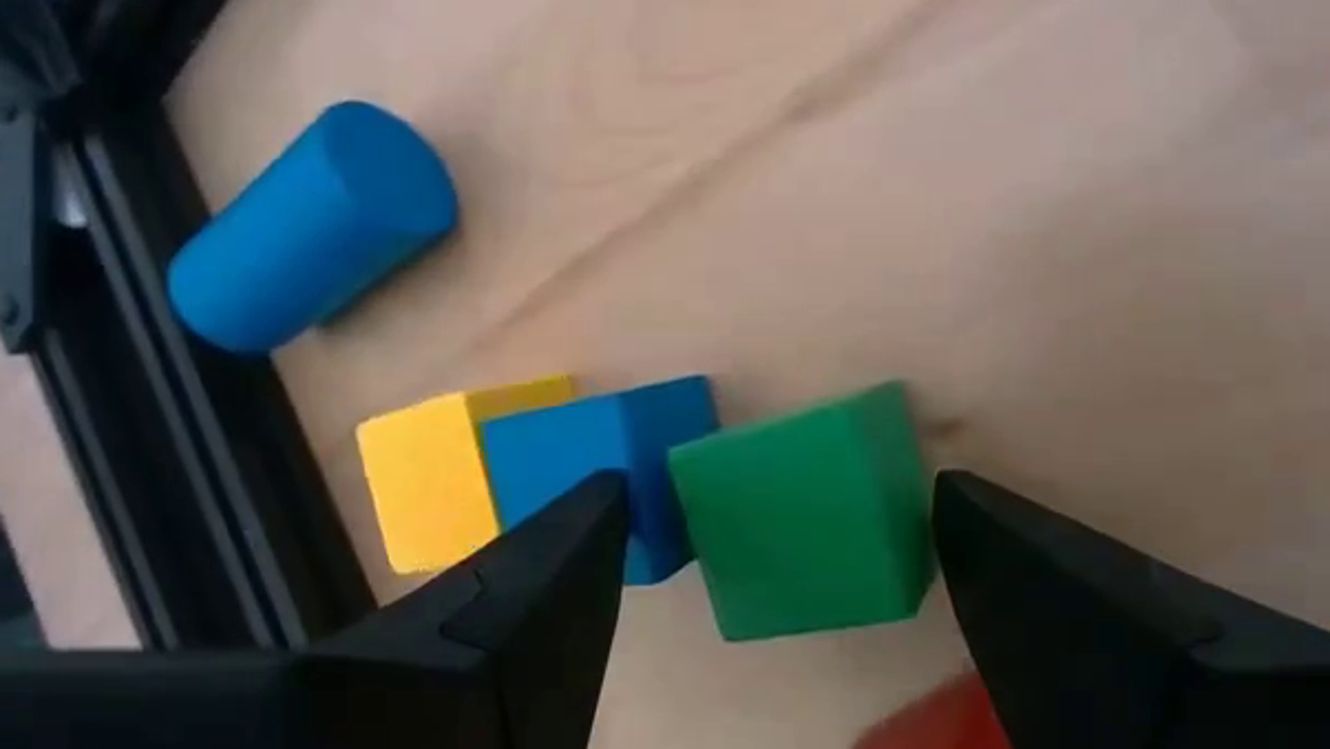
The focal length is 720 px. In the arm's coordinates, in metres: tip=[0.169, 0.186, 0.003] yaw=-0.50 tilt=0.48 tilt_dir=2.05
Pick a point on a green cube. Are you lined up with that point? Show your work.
Green cube: at (800, 487)
Where the gripper would land: (776, 512)
Gap right in the image ≈ 0.007 m
Gap up in the image ≈ 0.007 m
Image right, in the arm's axes = (cos(yaw), sin(yaw)) = (cos(-0.50), sin(-0.50)) = (0.878, -0.479)
Image up, in the arm's axes = (-sin(yaw), cos(yaw)) = (0.479, 0.878)
Move = gap right × image right + gap up × image up = 0.007 × (0.878, -0.479) + 0.007 × (0.479, 0.878) = (0.009, 0.003) m
New position = tip + move = (0.169, 0.186) + (0.009, 0.003) = (0.178, 0.189) m
Length of the move = √(0.009² + 0.003²) = 0.009 m
Lined up (within 0.02 m)? 0.009 < 0.02, so yes
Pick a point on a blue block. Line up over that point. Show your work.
Blue block: at (613, 431)
Where the gripper would land: (776, 512)
Gap right in the image ≈ -0.021 m
Gap up in the image ≈ 0.014 m
Image right, in the arm's axes = (cos(yaw), sin(yaw)) = (cos(-0.50), sin(-0.50)) = (0.878, -0.479)
Image up, in the arm's axes = (-sin(yaw), cos(yaw)) = (0.479, 0.878)
Move = gap right × image right + gap up × image up = -0.021 × (0.878, -0.479) + 0.014 × (0.479, 0.878) = (-0.012, 0.022) m
New position = tip + move = (0.169, 0.186) + (-0.012, 0.022) = (0.157, 0.208) m
Length of the move = √((-0.012)² + 0.022²) = 0.025 m
Lined up before moving (within 0.02 m)? 0.025 ≥ 0.02, so no
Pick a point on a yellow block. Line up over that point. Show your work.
Yellow block: at (423, 460)
Where the gripper would land: (776, 512)
Gap right in the image ≈ -0.062 m
Gap up in the image ≈ 0.006 m
Image right, in the arm's axes = (cos(yaw), sin(yaw)) = (cos(-0.50), sin(-0.50)) = (0.878, -0.479)
Image up, in the arm's axes = (-sin(yaw), cos(yaw)) = (0.479, 0.878)
Move = gap right × image right + gap up × image up = -0.062 × (0.878, -0.479) + 0.006 × (0.479, 0.878) = (-0.052, 0.035) m
New position = tip + move = (0.169, 0.186) + (-0.052, 0.035) = (0.117, 0.221) m
Length of the move = √((-0.052)² + 0.035²) = 0.063 m
Lined up before moving (within 0.02 m)? 0.063 ≥ 0.02, so no
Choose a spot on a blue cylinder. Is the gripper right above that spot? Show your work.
Blue cylinder: at (347, 206)
Where the gripper would land: (776, 512)
Gap right in the image ≈ -0.082 m
Gap up in the image ≈ 0.051 m
Image right, in the arm's axes = (cos(yaw), sin(yaw)) = (cos(-0.50), sin(-0.50)) = (0.878, -0.479)
Image up, in the arm's axes = (-sin(yaw), cos(yaw)) = (0.479, 0.878)
Move = gap right × image right + gap up × image up = -0.082 × (0.878, -0.479) + 0.051 × (0.479, 0.878) = (-0.048, 0.084) m
New position = tip + move = (0.169, 0.186) + (-0.048, 0.084) = (0.121, 0.270) m
Length of the move = √((-0.048)² + 0.084²) = 0.097 m
Lined up (within 0.02 m)? 0.097 ≥ 0.02, so no
